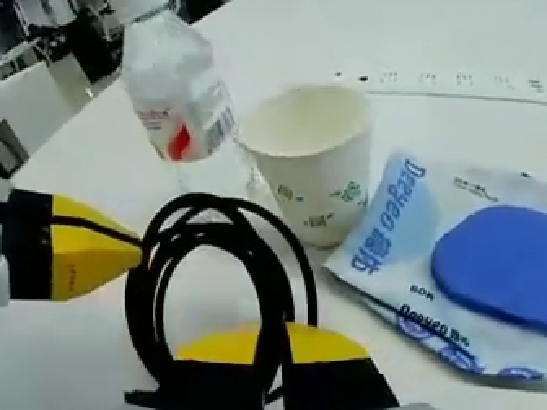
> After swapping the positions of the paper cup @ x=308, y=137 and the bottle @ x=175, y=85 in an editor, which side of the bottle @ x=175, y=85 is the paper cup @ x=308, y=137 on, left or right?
left
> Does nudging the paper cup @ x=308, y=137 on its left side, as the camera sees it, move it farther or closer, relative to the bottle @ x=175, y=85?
farther
